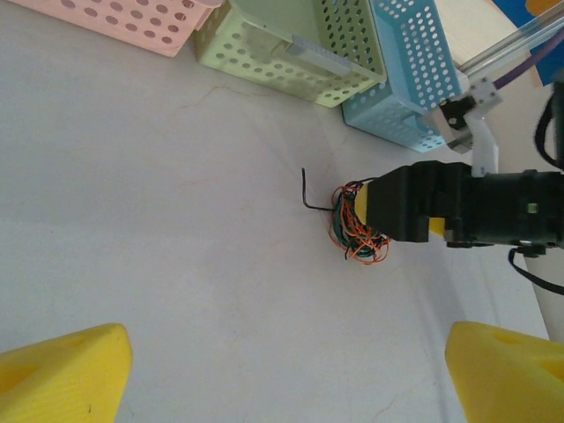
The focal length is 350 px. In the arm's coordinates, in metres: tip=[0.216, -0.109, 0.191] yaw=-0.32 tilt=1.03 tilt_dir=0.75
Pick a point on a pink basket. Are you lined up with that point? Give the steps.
Pink basket: at (155, 25)
Where the gripper would land if lowered straight down: (118, 351)
Gap right in the picture ≈ -0.022 m (measured parallel to the ground, though from here the point appears right of the landing spot)
Gap up in the picture ≈ 0.244 m
Picture right, in the arm's axes = (cos(yaw), sin(yaw)) = (cos(-0.32), sin(-0.32)) = (0.949, -0.315)
Picture up, in the arm's axes = (-sin(yaw), cos(yaw)) = (0.315, 0.949)
Move = gap right × picture right + gap up × picture up = -0.022 × (0.949, -0.315) + 0.244 × (0.315, 0.949) = (0.056, 0.238) m
Target = tip + move = (0.216, -0.109) + (0.056, 0.238) = (0.272, 0.129) m
Length of the move = √(0.056² + 0.238²) = 0.244 m
Lined up (within 0.02 m)? 0.244 ≥ 0.02, so no
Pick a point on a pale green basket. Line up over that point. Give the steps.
Pale green basket: at (312, 50)
Where the gripper would land if lowered straight down: (118, 351)
Gap right in the picture ≈ 0.108 m
Gap up in the picture ≈ 0.259 m
Picture right, in the arm's axes = (cos(yaw), sin(yaw)) = (cos(-0.32), sin(-0.32)) = (0.949, -0.315)
Picture up, in the arm's axes = (-sin(yaw), cos(yaw)) = (0.315, 0.949)
Move = gap right × picture right + gap up × picture up = 0.108 × (0.949, -0.315) + 0.259 × (0.315, 0.949) = (0.184, 0.212) m
Target = tip + move = (0.216, -0.109) + (0.184, 0.212) = (0.400, 0.103) m
Length of the move = √(0.184² + 0.212²) = 0.281 m
Lined up to begin with (within 0.02 m)? 0.281 ≥ 0.02, so no
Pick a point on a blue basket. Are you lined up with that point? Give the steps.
Blue basket: at (389, 110)
Where the gripper would land if lowered straight down: (118, 351)
Gap right in the picture ≈ 0.255 m
Gap up in the picture ≈ 0.274 m
Picture right, in the arm's axes = (cos(yaw), sin(yaw)) = (cos(-0.32), sin(-0.32)) = (0.949, -0.315)
Picture up, in the arm's axes = (-sin(yaw), cos(yaw)) = (0.315, 0.949)
Move = gap right × picture right + gap up × picture up = 0.255 × (0.949, -0.315) + 0.274 × (0.315, 0.949) = (0.328, 0.180) m
Target = tip + move = (0.216, -0.109) + (0.328, 0.180) = (0.544, 0.071) m
Length of the move = √(0.328² + 0.180²) = 0.374 m
Lined up (within 0.02 m)? 0.374 ≥ 0.02, so no
